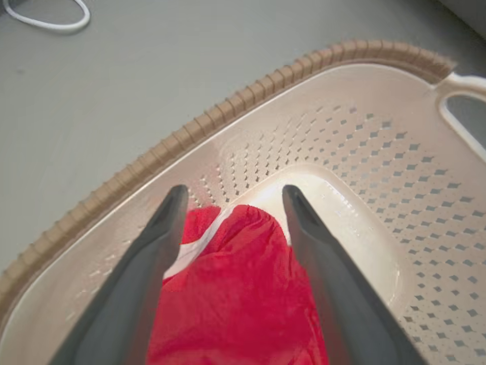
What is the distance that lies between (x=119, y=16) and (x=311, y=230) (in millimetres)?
398

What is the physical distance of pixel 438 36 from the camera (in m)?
0.33

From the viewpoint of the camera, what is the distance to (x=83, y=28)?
323 mm

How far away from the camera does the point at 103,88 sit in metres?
0.30

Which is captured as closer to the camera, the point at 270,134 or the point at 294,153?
the point at 270,134

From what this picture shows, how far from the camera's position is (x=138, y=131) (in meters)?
0.29

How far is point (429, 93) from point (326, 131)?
81 mm

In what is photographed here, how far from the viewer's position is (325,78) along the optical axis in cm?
15.3

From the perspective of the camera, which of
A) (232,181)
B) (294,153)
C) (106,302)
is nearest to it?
(106,302)

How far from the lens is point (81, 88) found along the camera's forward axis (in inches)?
11.93

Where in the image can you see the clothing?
(238, 283)

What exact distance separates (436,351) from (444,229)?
9.3cm

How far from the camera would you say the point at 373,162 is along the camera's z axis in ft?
0.72

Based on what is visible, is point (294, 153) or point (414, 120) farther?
point (294, 153)

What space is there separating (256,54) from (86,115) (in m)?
0.23

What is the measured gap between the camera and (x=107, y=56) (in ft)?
1.03

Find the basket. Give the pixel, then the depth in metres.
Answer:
(274, 81), 0.136 metres

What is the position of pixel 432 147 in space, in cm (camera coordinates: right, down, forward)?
(13.2, -2.4, 16.8)

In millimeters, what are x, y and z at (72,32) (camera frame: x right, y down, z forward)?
(-233, -204, 321)
